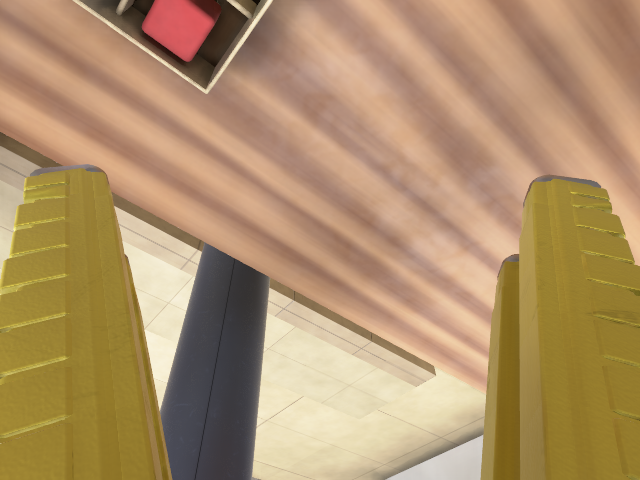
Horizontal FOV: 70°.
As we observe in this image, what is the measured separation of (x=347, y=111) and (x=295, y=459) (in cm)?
280.2

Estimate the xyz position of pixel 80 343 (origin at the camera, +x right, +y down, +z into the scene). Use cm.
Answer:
(-4.0, 1.7, 7.6)

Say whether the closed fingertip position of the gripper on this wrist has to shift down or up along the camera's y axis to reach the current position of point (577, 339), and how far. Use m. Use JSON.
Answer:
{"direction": "down", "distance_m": 0.021}

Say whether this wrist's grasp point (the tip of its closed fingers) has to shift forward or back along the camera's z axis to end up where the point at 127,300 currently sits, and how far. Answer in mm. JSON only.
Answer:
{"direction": "back", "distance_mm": 60}

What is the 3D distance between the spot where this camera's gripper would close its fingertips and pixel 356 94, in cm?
26.9

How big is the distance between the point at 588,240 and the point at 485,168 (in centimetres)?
34.9

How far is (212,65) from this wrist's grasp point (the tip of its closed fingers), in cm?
26.7

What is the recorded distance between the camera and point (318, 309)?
1.746 metres

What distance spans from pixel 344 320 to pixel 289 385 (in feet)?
1.560

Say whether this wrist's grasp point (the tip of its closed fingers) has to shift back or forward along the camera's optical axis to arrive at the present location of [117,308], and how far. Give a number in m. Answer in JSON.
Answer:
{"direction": "back", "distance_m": 0.063}

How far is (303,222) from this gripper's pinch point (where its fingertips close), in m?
0.330

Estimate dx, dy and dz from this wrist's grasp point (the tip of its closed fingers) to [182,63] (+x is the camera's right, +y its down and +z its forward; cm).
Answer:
(-10.0, -12.4, 18.3)

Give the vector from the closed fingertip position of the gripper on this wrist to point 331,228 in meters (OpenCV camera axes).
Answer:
(0.012, -0.009, 0.335)

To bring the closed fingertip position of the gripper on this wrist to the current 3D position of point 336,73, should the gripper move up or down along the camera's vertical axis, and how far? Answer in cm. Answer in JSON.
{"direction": "up", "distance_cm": 13.3}

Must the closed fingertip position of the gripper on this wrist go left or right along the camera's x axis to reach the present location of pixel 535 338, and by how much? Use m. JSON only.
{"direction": "right", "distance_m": 0.040}

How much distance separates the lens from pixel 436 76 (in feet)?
1.235

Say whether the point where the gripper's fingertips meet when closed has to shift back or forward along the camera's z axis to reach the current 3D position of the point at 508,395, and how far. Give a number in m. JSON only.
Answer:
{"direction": "back", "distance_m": 0.039}

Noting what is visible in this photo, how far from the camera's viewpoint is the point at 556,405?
71 millimetres

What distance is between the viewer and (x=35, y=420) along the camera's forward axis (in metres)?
0.064

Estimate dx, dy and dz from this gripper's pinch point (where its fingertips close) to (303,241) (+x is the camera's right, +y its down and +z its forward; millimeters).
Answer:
(-18, 5, 346)
